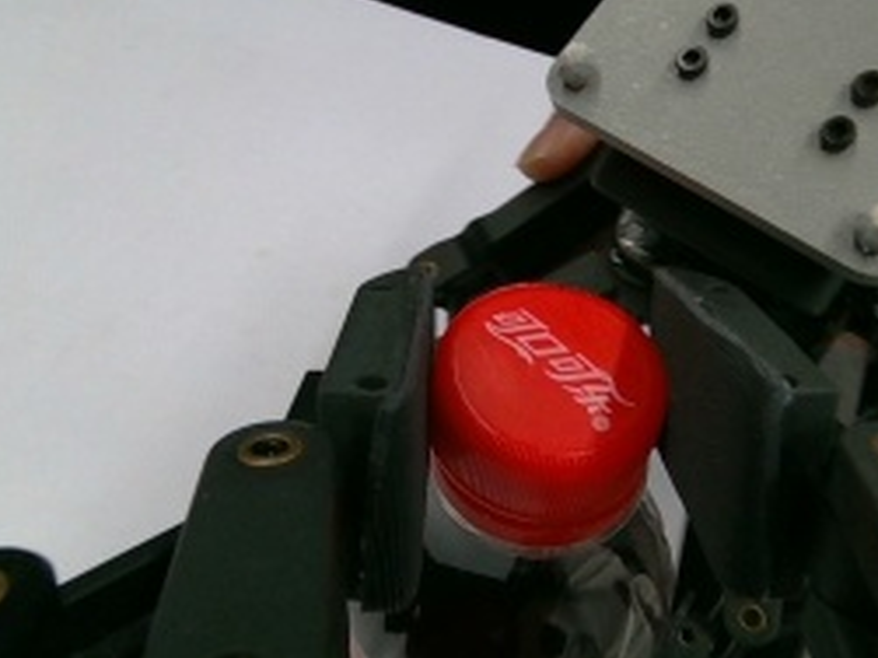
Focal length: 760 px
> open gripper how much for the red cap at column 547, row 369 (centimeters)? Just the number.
2.7
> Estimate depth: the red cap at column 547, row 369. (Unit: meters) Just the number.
0.094
